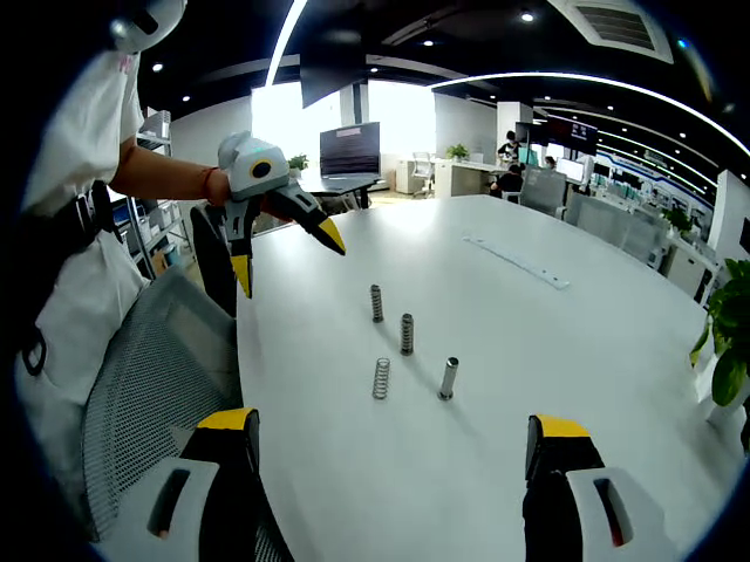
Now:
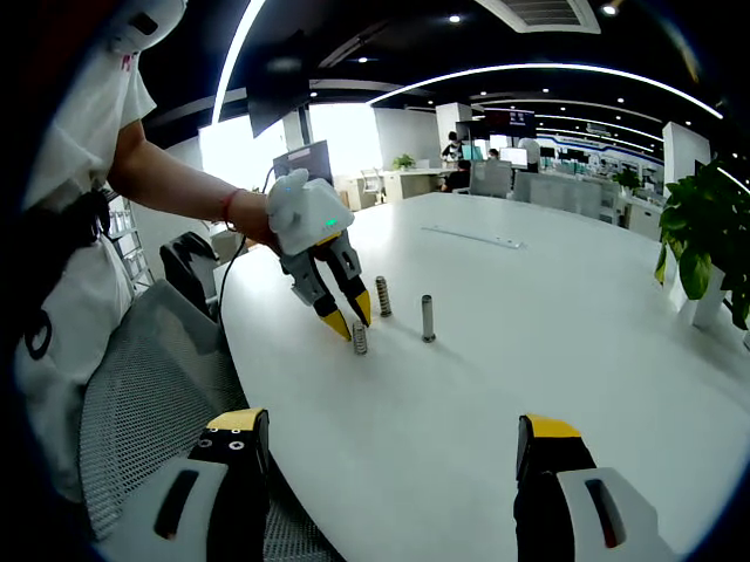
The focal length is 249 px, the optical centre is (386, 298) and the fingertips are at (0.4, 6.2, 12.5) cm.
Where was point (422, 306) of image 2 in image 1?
[446, 368]
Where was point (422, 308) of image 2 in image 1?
[446, 369]
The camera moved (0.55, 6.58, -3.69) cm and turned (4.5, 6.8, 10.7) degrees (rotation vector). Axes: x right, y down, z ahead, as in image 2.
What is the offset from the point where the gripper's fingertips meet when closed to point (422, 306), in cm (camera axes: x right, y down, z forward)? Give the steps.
In image 1: (446, 368)
Lens distortion: small
With the camera's turn undone = (446, 368) rotated by (-4.5, -6.8, -10.7) degrees = (430, 378)
Shift in y = 378 - 306 = 72 px
Pixels from centre = 378 - 298 = 80 px
Depth = (focal length × move down - pixels from centre × move ahead) / shift = (249 × 6.58 - 80 × (-3.69)) / 72 = (1638.42 - (-295.2)) / 72 = 1933.62 / 72 = 26.9 cm
Right of the camera = (x - centre x) × depth / focal length = (422 - 386) × 26.9 / 249 = 3.9 cm
Down from the camera = (y - centre y) × depth / focal length = (306 - 298) × 26.9 / 249 = 0.9 cm
From the fingertips = (right, down, depth) - fingertips = (3.9, 0.9, 26.9) - (0.4, 6.2, 12.5) = (3.5, -5.3, 14.4) cm
Between the fingers? no
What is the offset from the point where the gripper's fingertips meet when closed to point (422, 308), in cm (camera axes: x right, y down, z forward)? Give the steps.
In image 1: (446, 369)
Lens distortion: small
With the camera's turn undone = (446, 369) rotated by (-4.5, -6.8, -10.7) degrees = (430, 379)
Shift in y = 379 - 308 = 71 px
Pixels from centre = 379 - 298 = 81 px
Depth = (focal length × move down - pixels from centre × move ahead) / shift = (249 × 6.58 - 81 × (-3.69)) / 71 = (1638.42 - (-298.89)) / 71 = 1937.31 / 71 = 27.3 cm
Right of the camera = (x - centre x) × depth / focal length = (422 - 386) × 27.3 / 249 = 3.9 cm
Down from the camera = (y - centre y) × depth / focal length = (308 - 298) × 27.3 / 249 = 1.1 cm
From the fingertips = (right, down, depth) - fingertips = (3.9, 1.1, 27.3) - (0.4, 6.2, 12.5) = (3.5, -5.1, 14.8) cm
Between the fingers? no
